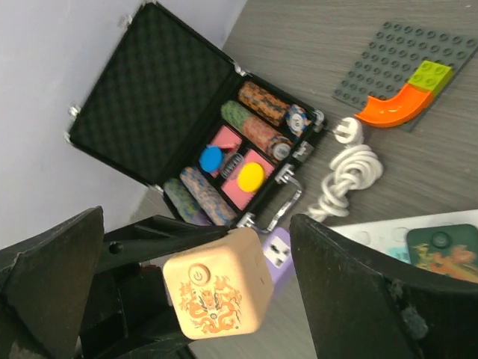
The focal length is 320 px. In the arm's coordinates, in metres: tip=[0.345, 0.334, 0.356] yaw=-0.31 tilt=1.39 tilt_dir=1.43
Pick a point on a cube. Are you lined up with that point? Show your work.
Cube: pixel (219, 288)
Where the gripper would land if it went straight down: (396, 287)
Error right in the image ~ -0.034 m
Error up in the image ~ -0.024 m
Image right, in the arm's axes = (cos(yaw), sin(yaw)) = (cos(-0.31), sin(-0.31)) = (0.952, -0.305)
Image up, in the arm's axes = (-sin(yaw), cos(yaw)) = (0.305, 0.952)
Move = error right * image right + error up * image up = -0.034 * (0.952, -0.305) + (-0.024) * (0.305, 0.952) = (-0.040, -0.012) m
New position = tip + move = (0.345, 0.334) + (-0.040, -0.012) = (0.305, 0.322) m
Distance to move = sqrt((-0.040)**2 + (-0.012)**2) = 0.042 m
Lined up (within 0.02 m)? 0.042 >= 0.02, so no
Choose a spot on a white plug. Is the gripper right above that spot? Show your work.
White plug: pixel (350, 131)
Where the gripper would land if it went straight down: (396, 287)
Error right in the image ~ 0.002 m
Error up in the image ~ 0.190 m
Image right, in the arm's axes = (cos(yaw), sin(yaw)) = (cos(-0.31), sin(-0.31)) = (0.952, -0.305)
Image up, in the arm's axes = (-sin(yaw), cos(yaw)) = (0.305, 0.952)
Move = error right * image right + error up * image up = 0.002 * (0.952, -0.305) + 0.190 * (0.305, 0.952) = (0.060, 0.180) m
New position = tip + move = (0.345, 0.334) + (0.060, 0.180) = (0.405, 0.514) m
Distance to move = sqrt(0.060**2 + 0.180**2) = 0.190 m
Lined up (within 0.02 m)? 0.190 >= 0.02, so no
